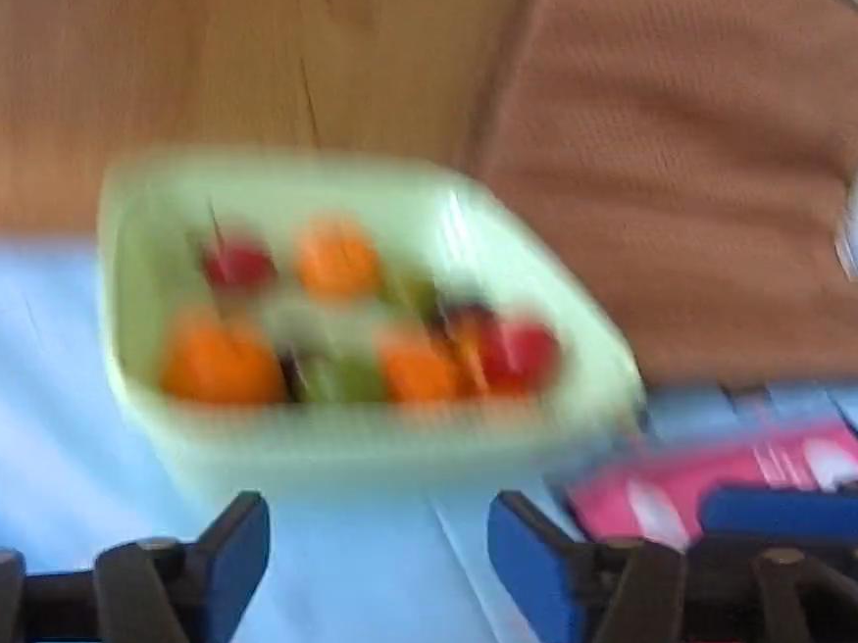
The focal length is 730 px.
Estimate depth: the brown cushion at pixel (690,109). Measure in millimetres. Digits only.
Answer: 417
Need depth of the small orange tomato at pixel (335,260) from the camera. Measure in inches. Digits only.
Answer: 12.3
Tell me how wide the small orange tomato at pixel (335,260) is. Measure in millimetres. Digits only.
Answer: 37
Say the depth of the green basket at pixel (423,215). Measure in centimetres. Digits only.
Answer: 34.1
